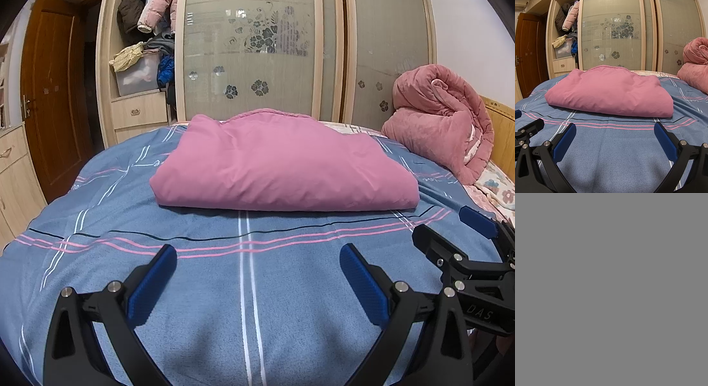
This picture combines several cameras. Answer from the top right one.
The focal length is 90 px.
quick check: point x=681, y=83 or the wardrobe located at x=617, y=35 closer to cam?

point x=681, y=83

From where the camera sits, does point x=577, y=159 lie nearer than point x=567, y=37? Reply YES or NO.

YES

Quick one: depth of point x=556, y=39 in cm? Just the number.

112.5

